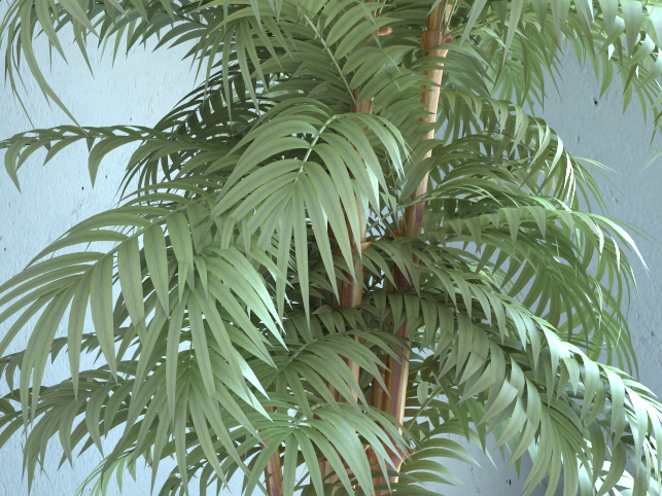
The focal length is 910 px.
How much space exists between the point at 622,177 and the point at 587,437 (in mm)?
876

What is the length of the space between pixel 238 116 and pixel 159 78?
1.01 metres

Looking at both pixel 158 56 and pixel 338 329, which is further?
pixel 158 56

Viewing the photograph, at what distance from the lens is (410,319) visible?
0.99 metres

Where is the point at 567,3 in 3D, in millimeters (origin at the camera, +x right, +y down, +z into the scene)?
(224, -232, 867)

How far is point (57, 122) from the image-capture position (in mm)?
1938

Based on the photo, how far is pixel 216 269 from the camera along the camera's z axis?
744 mm

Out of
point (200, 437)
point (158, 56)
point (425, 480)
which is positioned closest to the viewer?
point (200, 437)

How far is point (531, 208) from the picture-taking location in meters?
0.96

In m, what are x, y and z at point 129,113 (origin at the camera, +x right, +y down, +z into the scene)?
(-0.46, -0.31, 2.05)

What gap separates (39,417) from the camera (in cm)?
196

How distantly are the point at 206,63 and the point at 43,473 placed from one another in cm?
101

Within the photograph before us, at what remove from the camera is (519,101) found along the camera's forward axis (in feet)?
4.55

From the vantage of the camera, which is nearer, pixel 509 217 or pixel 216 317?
pixel 216 317

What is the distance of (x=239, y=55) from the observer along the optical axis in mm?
883

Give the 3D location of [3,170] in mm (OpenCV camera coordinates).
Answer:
(-686, -162, 1872)

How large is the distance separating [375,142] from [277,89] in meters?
0.13

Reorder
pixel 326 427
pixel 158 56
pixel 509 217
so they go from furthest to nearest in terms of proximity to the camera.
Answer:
pixel 158 56 → pixel 509 217 → pixel 326 427

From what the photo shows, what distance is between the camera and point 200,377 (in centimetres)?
72

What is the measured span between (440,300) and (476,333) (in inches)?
3.6

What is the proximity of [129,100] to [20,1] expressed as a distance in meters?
1.37

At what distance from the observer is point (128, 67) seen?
6.68 feet

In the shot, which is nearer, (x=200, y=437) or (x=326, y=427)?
(x=200, y=437)
